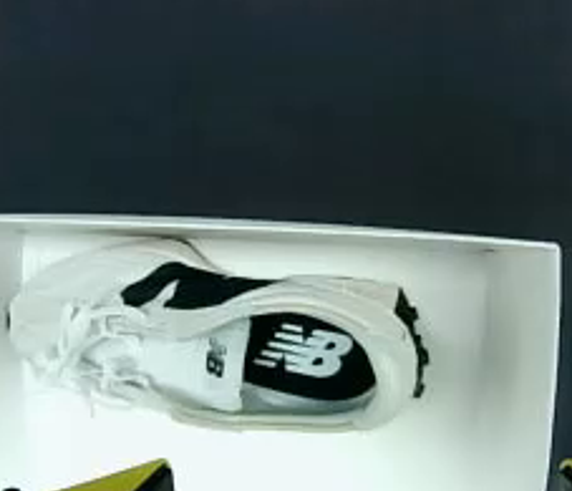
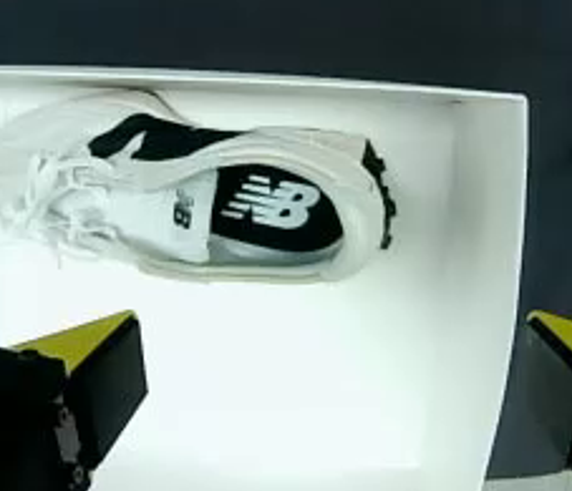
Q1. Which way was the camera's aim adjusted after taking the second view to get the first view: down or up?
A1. Up.

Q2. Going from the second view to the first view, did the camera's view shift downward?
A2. No.

